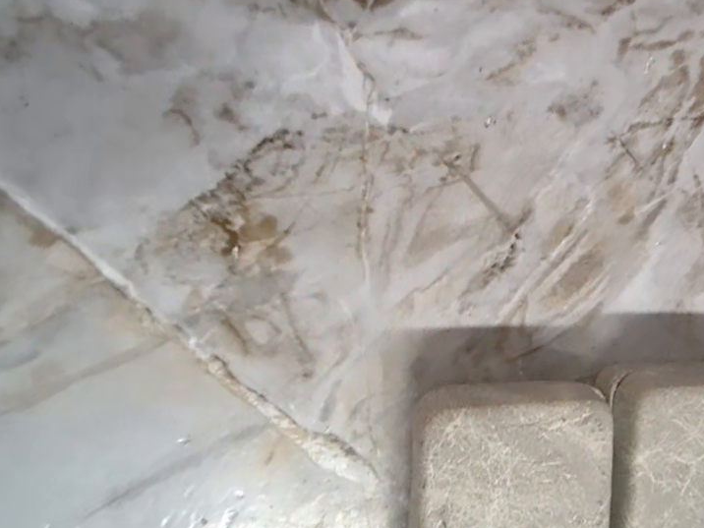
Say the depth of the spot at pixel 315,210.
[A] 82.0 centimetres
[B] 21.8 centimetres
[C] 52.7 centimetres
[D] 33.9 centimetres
B
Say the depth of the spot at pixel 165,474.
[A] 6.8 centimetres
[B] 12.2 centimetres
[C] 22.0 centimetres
C
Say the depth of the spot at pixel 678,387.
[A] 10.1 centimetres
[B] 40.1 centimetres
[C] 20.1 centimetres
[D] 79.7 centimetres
C
